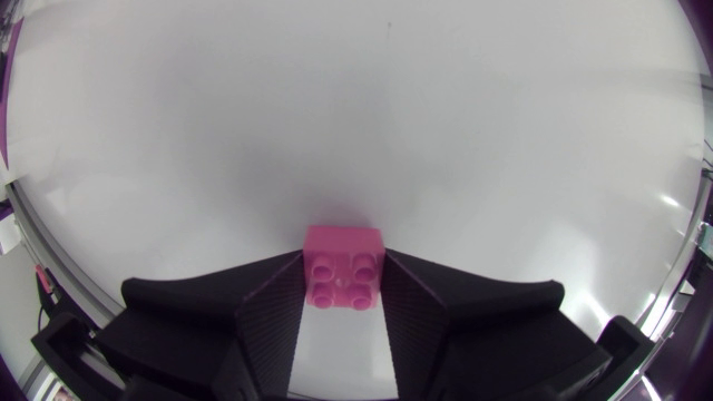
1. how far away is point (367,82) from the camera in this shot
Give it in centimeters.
9.6 cm, roughly.
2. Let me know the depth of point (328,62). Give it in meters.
Roughly 0.094 m from the viewpoint.
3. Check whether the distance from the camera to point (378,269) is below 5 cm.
No.
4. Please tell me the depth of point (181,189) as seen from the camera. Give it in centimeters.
It's about 11.4 cm away.
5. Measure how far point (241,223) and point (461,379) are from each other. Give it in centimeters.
I'd say 11.4 cm.
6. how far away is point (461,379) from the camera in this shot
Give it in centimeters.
Depth: 2.9 cm.
